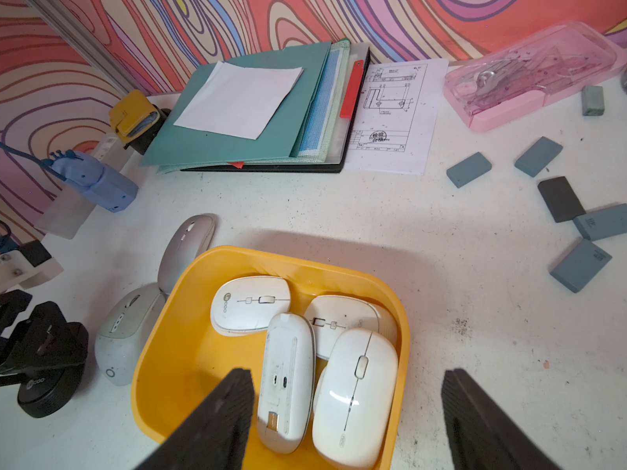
(1) teleop check: sideways distance from claw to the white mouse at x=251, y=299 (inches)?
Solution: left: 4.5 inches
(2) Give the along-axis distance from the fingertip plane to the white mouse at x=251, y=299. Measure in inches.
Solution: 6.6 inches
(3) whats the distance to the slim mouse at x=188, y=243 from the gripper fingers
Measure in inches.
Solution: 13.9 inches
